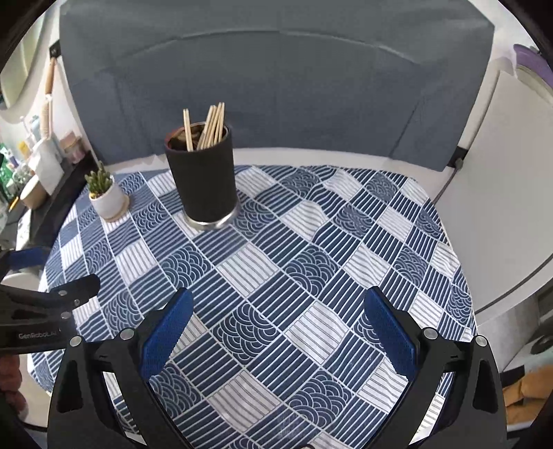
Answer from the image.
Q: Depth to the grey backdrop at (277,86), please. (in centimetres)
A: That's 38.8 cm.
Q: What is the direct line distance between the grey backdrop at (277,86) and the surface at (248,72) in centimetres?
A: approx 7.2 cm
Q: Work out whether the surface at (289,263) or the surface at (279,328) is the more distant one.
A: It would be the surface at (289,263).
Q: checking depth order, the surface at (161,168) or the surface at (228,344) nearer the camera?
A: Looks like the surface at (228,344).
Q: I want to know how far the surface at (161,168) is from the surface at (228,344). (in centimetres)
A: Somewhere around 52.2 cm.
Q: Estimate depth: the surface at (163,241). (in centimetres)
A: Approximately 35.4 cm.
